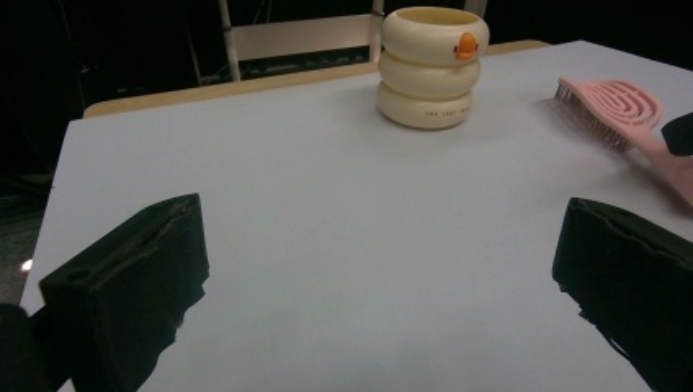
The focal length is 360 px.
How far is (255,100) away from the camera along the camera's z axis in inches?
16.34

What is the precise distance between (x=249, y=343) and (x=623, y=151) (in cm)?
37.2

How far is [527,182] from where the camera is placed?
295mm

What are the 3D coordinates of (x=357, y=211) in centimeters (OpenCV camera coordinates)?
(0.8, 1.1, 26.3)

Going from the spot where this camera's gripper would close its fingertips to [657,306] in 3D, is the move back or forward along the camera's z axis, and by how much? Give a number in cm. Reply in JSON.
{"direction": "back", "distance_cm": 5.0}

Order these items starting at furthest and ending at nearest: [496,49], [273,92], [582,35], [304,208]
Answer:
[582,35], [496,49], [273,92], [304,208]

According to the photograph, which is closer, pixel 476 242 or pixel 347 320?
pixel 347 320

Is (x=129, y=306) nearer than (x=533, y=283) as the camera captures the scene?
Yes

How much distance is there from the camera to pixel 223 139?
0.342m

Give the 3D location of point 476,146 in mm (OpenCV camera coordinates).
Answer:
(125, -48, 340)

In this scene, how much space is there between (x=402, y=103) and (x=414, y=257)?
7.06 inches

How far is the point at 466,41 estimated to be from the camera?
0.305 metres

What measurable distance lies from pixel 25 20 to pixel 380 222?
1325 millimetres

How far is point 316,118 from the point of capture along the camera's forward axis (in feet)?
1.246

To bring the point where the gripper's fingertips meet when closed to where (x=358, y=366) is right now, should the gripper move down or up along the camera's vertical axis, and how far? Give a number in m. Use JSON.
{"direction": "down", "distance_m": 0.076}

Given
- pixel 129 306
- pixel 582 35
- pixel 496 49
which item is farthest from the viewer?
pixel 582 35

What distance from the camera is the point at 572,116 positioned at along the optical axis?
15.46 inches

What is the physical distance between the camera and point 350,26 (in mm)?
1746

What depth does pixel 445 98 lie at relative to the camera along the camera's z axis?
1.116 ft

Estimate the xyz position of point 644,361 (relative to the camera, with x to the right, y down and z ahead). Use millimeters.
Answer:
(57, 32, 67)

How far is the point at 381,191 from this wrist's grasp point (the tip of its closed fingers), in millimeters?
170

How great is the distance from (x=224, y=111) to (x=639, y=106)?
0.422m

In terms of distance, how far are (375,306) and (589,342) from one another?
0.114 m

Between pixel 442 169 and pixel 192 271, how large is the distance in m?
0.260

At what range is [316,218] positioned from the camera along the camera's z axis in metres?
0.257

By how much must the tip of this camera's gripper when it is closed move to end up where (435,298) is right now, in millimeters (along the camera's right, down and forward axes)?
(42, 52, 92)

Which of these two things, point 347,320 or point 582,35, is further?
point 582,35
